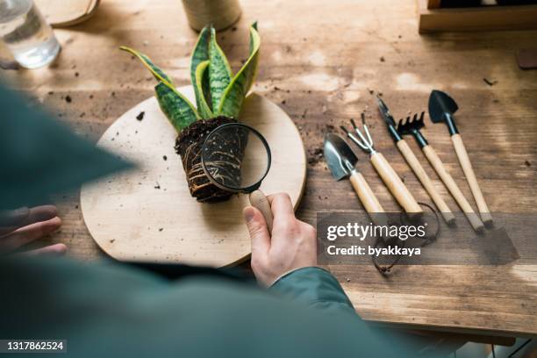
What's the z-distance of the garden fork at (439, 167) from the camera? Use millimeters. Return JSON.
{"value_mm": 965}

How far are the spot at (528, 253) and the garden fork at (439, 167) from each other? Use millimeters. Return JSON.
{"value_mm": 163}

How far from the camera would you say the garden hand tool at (445, 114) is? Use millimeters. Return JSON.
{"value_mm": 1009}

If I drew a straight line from the round wooden board at (167, 197) to the spot at (293, 159), how long would it be? Use millimeters. Return JSON.
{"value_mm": 188}

Distance of the round wooden board at (167, 197) from the lens? Use millimeters. Return JSON.
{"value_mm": 989}

Which of the two, the spot at (275, 47) or the spot at (287, 155), is further from the camera? Return JSON.
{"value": "spot at (275, 47)"}

In the actual world, the plant root ball at (194, 160) is how far from the magnifying glass at (239, 162)? Use millimeters. Return JSON.
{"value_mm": 62}

More than 1800mm between the camera and the magnifying glass at (239, 162)? Return JSON.
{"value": false}

